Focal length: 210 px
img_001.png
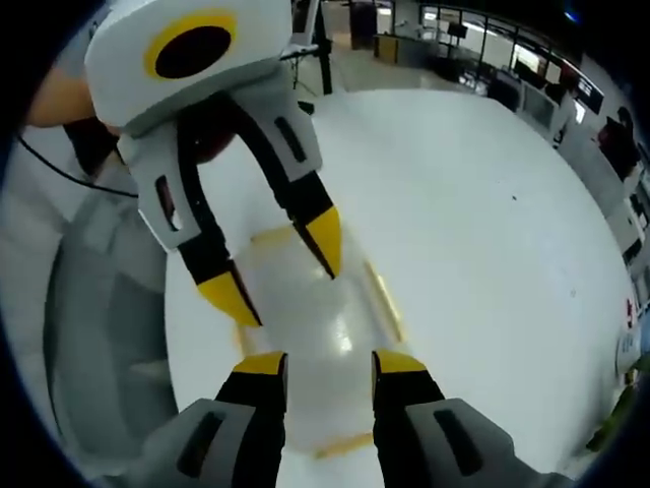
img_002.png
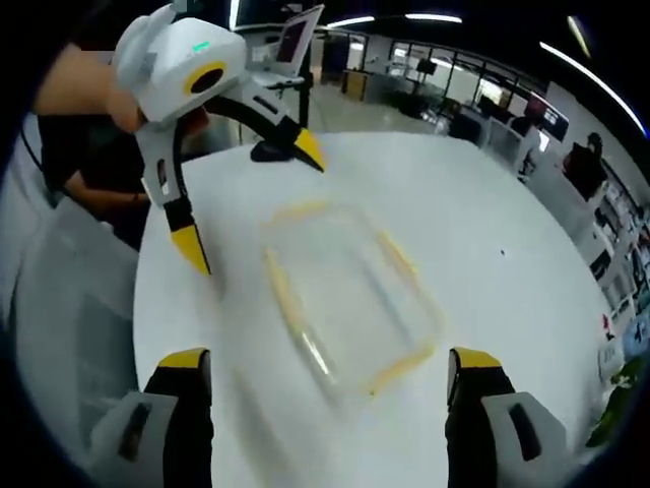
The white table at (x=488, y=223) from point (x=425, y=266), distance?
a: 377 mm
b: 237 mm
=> b: 237 mm
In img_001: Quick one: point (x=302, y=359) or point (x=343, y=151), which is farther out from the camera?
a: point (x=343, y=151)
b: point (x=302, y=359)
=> a: point (x=343, y=151)
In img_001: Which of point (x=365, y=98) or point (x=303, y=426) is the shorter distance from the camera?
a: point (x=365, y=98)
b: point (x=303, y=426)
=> b: point (x=303, y=426)
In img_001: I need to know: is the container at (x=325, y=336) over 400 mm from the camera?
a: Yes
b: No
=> b: No
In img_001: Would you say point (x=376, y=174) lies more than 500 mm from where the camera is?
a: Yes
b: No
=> b: No
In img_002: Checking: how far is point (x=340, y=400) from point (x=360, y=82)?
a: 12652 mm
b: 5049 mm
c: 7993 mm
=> b: 5049 mm
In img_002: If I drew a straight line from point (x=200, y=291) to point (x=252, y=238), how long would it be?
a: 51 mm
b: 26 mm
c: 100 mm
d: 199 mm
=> c: 100 mm
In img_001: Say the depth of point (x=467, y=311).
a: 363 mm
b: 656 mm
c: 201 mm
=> c: 201 mm
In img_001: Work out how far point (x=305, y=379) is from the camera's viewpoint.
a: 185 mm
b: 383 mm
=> a: 185 mm
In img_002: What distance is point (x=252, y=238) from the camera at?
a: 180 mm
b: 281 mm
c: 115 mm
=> b: 281 mm
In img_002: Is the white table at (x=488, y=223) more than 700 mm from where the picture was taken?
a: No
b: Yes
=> a: No
